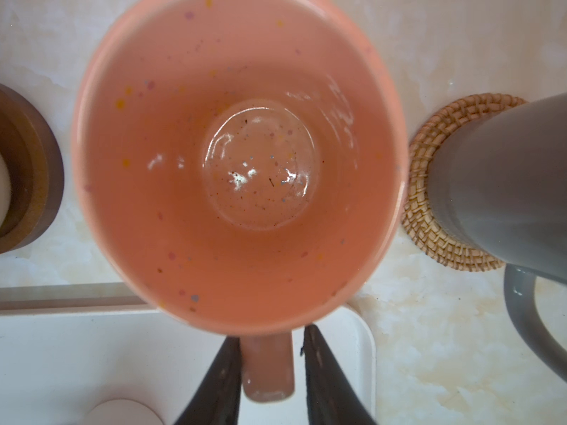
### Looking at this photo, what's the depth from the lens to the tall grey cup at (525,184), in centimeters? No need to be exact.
~10 cm

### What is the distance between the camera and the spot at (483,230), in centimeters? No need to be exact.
~13 cm

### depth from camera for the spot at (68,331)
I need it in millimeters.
~166 mm

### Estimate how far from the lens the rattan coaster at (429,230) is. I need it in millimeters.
~162 mm

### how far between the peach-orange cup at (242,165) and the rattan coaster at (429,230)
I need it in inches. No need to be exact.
~5 in

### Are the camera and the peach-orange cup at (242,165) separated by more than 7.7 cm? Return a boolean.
true

